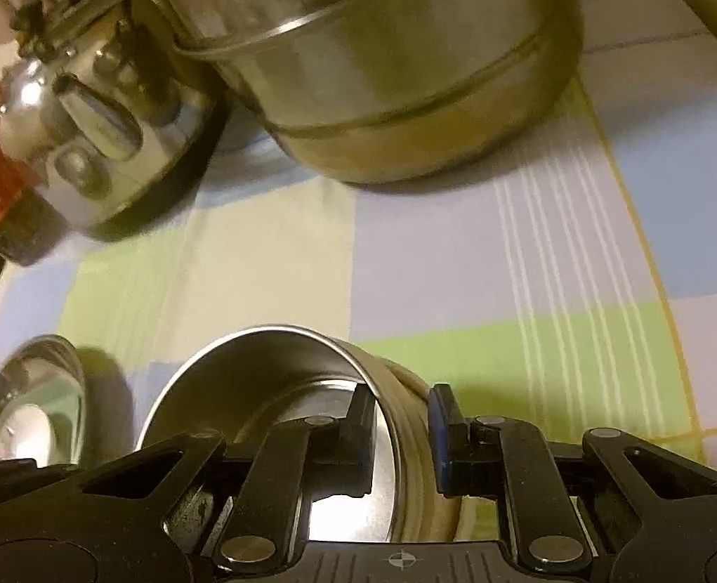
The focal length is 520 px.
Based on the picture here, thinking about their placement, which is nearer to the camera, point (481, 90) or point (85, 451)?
point (481, 90)

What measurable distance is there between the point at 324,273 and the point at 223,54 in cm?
15.4

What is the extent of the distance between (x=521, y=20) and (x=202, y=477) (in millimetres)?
270

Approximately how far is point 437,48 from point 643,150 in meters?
0.144

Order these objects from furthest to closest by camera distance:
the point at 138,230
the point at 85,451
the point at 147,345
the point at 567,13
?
1. the point at 138,230
2. the point at 147,345
3. the point at 85,451
4. the point at 567,13

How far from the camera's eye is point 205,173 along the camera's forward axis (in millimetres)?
490

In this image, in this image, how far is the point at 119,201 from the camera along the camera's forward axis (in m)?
0.466

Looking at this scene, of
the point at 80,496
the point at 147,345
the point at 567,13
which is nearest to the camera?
the point at 80,496

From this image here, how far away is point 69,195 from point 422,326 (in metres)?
0.388

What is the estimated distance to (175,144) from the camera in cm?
46.3

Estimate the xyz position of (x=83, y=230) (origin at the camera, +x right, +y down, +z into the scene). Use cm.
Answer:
(-30.2, -6.4, 51.8)

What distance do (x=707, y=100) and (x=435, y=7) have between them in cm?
19.9

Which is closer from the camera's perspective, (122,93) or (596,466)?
(596,466)

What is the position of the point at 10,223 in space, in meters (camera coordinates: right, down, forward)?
(-0.426, -0.077, 0.535)

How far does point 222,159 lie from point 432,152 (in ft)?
0.847

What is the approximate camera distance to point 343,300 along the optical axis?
32.9 centimetres

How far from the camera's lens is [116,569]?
0.171 ft

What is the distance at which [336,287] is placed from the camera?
0.337 meters

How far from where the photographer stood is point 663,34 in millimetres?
320

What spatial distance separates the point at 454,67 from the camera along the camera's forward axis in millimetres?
258

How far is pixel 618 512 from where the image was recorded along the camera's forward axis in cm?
6.7

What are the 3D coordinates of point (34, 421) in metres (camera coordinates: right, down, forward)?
(-0.290, 0.117, 0.394)

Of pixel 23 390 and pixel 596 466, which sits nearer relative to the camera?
pixel 596 466
